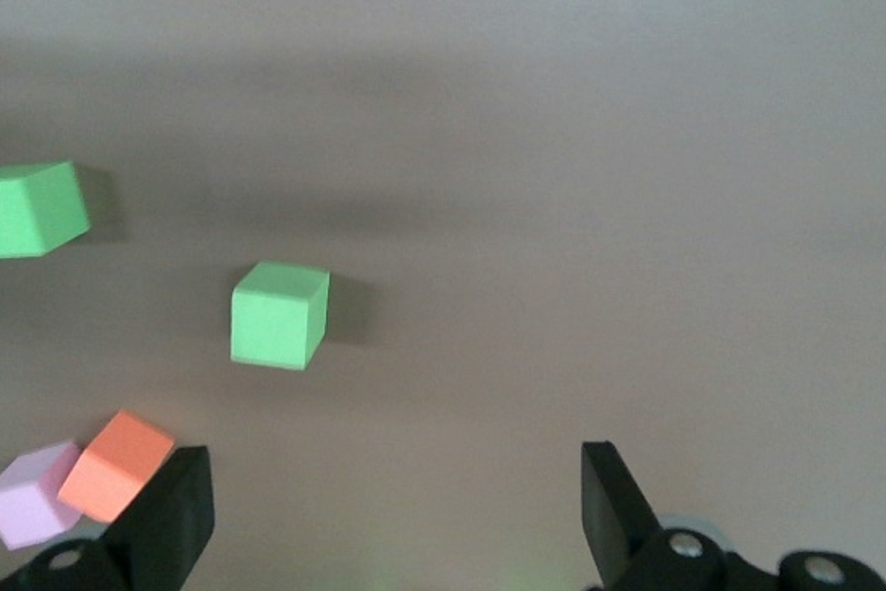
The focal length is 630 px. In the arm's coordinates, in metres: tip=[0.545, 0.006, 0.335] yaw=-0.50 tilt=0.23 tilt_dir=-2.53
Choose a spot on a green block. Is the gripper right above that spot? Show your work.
Green block: at (20, 211)
Where the gripper would land: (467, 160)
Offset right in the image ~ -0.331 m
Offset up in the image ~ -0.028 m
Image right, in the arm's axes = (cos(yaw), sin(yaw)) = (cos(-0.50), sin(-0.50)) = (0.878, -0.479)
Image up, in the arm's axes = (-sin(yaw), cos(yaw)) = (0.479, 0.878)
Move = offset right * image right + offset up * image up = -0.331 * (0.878, -0.479) + (-0.028) * (0.479, 0.878) = (-0.304, 0.134) m
Goal = tip + move = (0.545, 0.006) + (-0.304, 0.134) = (0.241, 0.140) m
Length of the move = sqrt((-0.304)**2 + 0.134**2) = 0.332 m
Lined up (within 0.02 m)? 0.332 >= 0.02, so no
